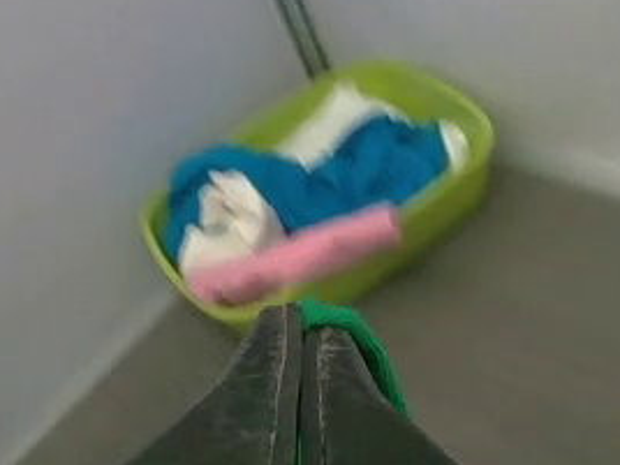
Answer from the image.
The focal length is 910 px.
> What depth would a depth sensor at the camera report for the point at (x=172, y=227)?
Around 38.7 inches.
> From this vantage point, how far off is the point at (x=447, y=128)?
Around 38.6 inches.
> how much further back is the point at (x=144, y=331) compared to the point at (x=551, y=285)
Around 6.2 inches.
> is the camera less than 95 inches away from the point at (x=42, y=355)
Yes.
